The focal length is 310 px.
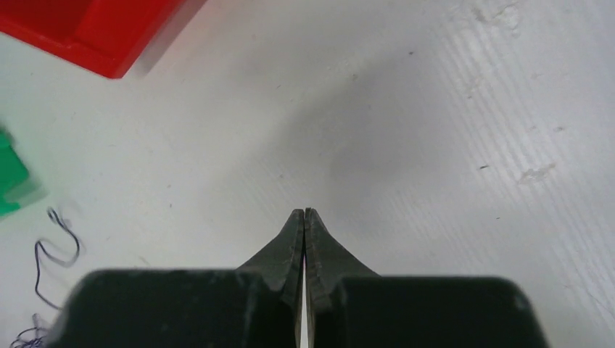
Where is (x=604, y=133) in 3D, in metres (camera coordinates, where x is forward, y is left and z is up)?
(0.145, -0.141, 0.018)

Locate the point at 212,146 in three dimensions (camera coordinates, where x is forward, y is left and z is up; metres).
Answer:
(0.213, 0.063, 0.018)

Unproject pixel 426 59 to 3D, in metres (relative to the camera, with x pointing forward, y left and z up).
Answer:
(0.157, -0.062, 0.057)

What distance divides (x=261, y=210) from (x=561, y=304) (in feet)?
0.621

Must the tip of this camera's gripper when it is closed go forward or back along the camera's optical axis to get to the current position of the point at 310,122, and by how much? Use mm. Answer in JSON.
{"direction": "forward", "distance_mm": 37}

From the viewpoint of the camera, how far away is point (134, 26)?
0.543 feet

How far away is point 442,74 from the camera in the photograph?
15.7cm

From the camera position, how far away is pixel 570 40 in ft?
0.453

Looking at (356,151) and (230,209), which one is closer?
(356,151)

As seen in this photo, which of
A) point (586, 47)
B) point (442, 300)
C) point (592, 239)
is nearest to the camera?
point (442, 300)

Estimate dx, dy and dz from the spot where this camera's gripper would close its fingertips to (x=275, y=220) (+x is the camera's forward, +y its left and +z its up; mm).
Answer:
(68, 19, -16)

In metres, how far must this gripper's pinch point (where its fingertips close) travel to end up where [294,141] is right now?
0.058

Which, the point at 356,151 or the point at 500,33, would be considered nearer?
the point at 500,33

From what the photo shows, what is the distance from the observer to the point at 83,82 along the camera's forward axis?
227 mm

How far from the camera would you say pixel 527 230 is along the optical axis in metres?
0.169

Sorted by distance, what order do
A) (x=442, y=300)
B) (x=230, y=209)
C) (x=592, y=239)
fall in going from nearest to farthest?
(x=442, y=300), (x=592, y=239), (x=230, y=209)

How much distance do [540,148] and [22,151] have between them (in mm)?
381

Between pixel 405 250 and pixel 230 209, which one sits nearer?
pixel 405 250

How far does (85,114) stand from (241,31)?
14.6 centimetres

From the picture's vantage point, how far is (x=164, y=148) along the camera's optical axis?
225mm

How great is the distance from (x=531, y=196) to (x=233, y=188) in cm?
17.9

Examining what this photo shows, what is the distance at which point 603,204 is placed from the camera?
6.09 inches

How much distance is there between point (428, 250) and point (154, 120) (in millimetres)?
202

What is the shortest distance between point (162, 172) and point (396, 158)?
0.168 metres

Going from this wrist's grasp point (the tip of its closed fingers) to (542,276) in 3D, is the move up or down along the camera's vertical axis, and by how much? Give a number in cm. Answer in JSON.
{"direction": "down", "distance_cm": 4.2}

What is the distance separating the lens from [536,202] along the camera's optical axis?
16.4 centimetres

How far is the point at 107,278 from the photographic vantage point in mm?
32
